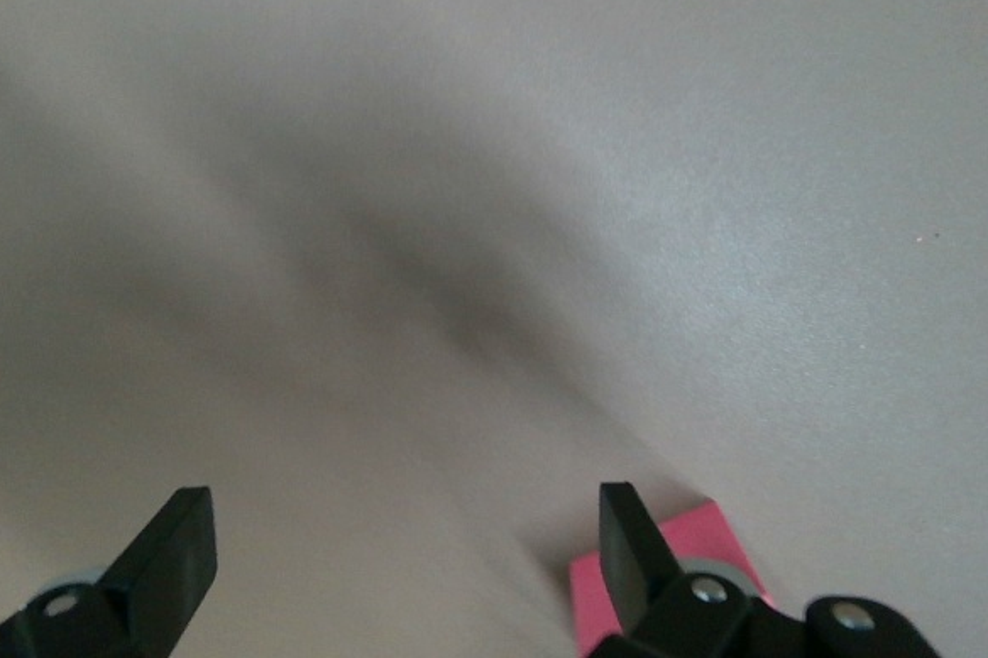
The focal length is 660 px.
Q1. how far in front of the tool tip is the pink block seen at (697,535), along the approach
A1. 2.1in

Q2. What is the lateral distance, with direction, from the gripper tips to the pink block seen at (697,535)?
A2. right by 3.8in

